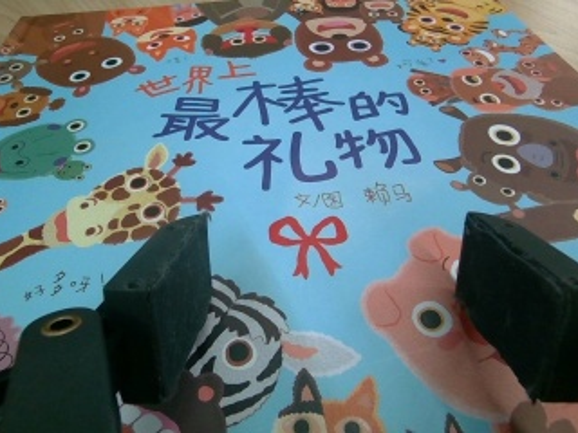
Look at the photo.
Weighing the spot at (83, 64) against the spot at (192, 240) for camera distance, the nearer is the spot at (192, 240).
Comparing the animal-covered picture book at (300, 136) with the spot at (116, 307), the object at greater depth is the animal-covered picture book at (300, 136).
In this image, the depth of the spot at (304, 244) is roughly 0.115 m.
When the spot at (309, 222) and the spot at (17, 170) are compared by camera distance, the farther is the spot at (17, 170).
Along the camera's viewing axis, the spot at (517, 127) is 0.145 m out.
